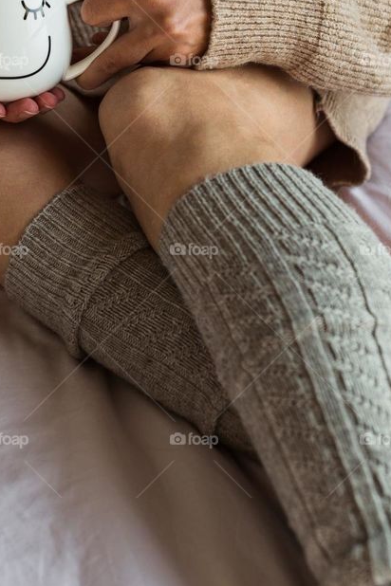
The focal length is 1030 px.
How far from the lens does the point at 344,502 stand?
21.9 inches

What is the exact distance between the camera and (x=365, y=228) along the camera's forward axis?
0.67 metres

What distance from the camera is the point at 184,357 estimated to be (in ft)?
2.35

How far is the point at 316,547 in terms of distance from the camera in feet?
1.87

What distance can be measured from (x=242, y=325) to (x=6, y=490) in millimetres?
186

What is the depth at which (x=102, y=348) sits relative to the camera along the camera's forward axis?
75 centimetres

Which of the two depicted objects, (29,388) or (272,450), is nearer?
(272,450)

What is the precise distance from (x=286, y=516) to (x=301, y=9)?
0.39m

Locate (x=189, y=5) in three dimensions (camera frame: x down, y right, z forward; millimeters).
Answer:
(-218, -4, 766)

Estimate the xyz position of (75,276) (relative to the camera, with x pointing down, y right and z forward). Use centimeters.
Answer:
(-1, -9, 76)

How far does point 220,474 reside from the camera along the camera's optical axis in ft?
2.24

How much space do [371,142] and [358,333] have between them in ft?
1.54

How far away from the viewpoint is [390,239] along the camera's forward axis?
0.89 meters

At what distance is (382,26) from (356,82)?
51 mm

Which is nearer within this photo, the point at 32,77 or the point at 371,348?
the point at 371,348

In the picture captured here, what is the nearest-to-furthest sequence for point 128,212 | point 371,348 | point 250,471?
point 371,348
point 250,471
point 128,212

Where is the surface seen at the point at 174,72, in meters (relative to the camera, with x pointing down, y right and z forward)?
(-0.17, -0.02, 0.78)

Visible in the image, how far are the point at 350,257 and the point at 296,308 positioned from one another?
5 cm

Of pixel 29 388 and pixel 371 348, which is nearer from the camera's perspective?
pixel 371 348

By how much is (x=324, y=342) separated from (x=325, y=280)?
0.04 meters

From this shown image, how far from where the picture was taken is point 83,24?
95 centimetres

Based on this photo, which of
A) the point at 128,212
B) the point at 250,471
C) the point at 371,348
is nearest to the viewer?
the point at 371,348

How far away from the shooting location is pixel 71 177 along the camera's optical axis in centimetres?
84
